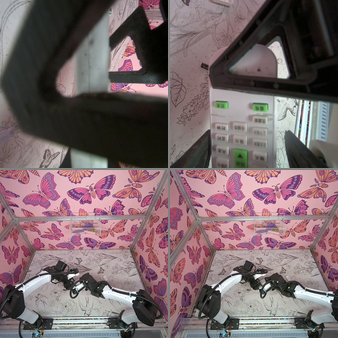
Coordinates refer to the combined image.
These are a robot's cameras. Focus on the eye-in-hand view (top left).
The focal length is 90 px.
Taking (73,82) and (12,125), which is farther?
(73,82)

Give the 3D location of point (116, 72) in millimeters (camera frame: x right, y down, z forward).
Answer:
(33, -11, 95)

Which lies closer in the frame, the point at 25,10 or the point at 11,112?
the point at 25,10

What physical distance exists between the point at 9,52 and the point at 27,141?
17.8cm

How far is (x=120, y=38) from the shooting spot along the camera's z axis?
3.44 inches

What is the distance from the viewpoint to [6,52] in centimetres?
13.6

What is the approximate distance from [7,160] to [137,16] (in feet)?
0.983

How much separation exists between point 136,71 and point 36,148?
0.284 m

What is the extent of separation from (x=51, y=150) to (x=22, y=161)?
8.6 cm

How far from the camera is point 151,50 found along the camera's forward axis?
82 millimetres

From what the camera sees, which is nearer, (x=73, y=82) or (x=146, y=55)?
(x=146, y=55)

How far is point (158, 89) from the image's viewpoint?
48.4cm

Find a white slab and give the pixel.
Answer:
(92,61)

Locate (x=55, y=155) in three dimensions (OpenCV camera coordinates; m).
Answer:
(-0.095, 0.225, 0.328)

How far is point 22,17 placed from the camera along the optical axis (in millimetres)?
136

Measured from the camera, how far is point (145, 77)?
0.286ft

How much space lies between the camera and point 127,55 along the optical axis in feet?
1.960

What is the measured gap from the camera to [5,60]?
0.456ft
